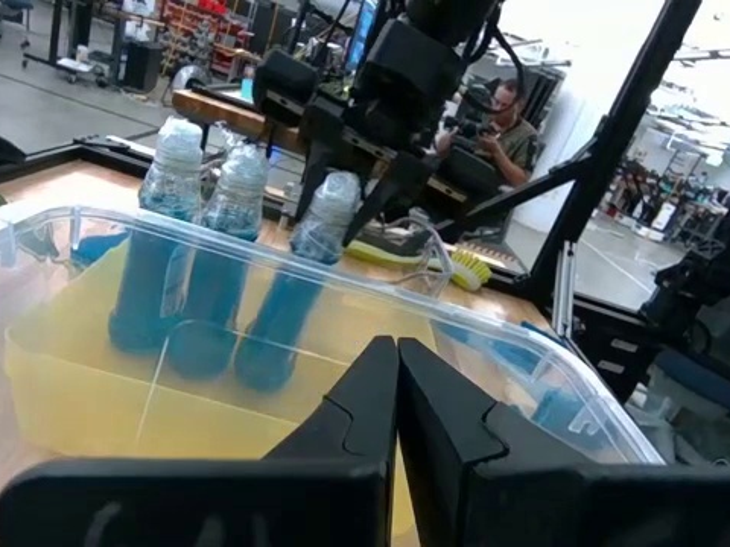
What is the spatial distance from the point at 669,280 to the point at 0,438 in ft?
3.387

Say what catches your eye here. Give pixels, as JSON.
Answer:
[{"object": "seated person", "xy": [504, 117]}]

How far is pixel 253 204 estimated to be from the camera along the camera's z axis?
348mm

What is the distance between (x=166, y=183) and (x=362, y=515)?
34.2 cm

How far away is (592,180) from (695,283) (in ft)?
1.054

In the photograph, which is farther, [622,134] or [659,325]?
[659,325]

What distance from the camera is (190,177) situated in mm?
343

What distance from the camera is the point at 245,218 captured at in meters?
0.348

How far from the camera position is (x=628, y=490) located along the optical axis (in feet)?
0.116

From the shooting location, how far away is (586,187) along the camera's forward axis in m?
0.769

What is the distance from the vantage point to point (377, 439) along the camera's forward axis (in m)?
0.062

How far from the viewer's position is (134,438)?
0.842 ft

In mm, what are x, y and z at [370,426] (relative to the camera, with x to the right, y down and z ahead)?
(1, 20, 66)

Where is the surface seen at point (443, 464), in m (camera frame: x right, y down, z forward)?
(0.011, 0.027, 0.070)

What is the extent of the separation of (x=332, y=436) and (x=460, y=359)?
0.186 meters

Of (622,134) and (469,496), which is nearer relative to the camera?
(469,496)

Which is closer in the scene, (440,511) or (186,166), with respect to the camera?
(440,511)

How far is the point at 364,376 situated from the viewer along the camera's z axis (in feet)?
0.274
